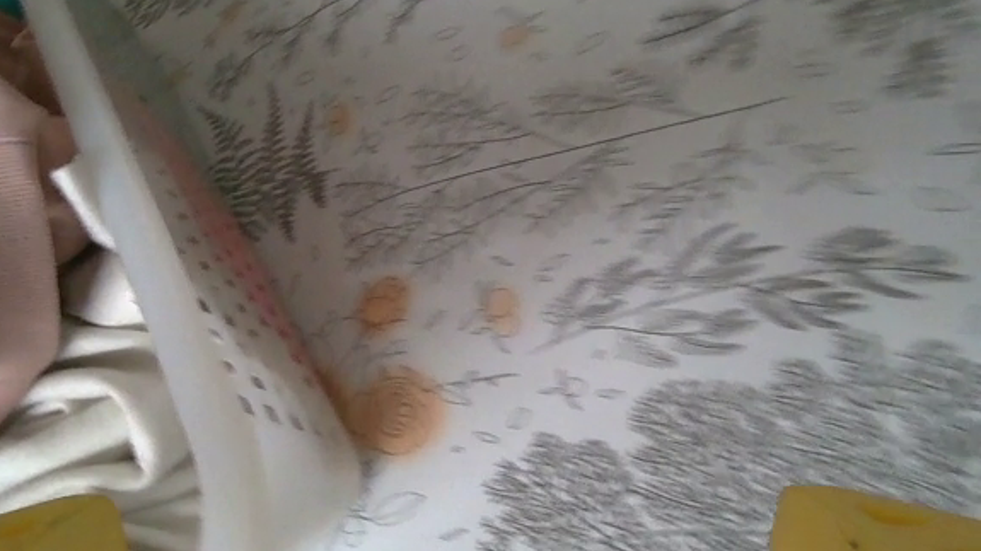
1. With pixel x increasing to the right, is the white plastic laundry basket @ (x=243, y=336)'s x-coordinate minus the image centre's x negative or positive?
Negative
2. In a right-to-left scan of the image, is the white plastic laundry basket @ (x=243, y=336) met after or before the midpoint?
After
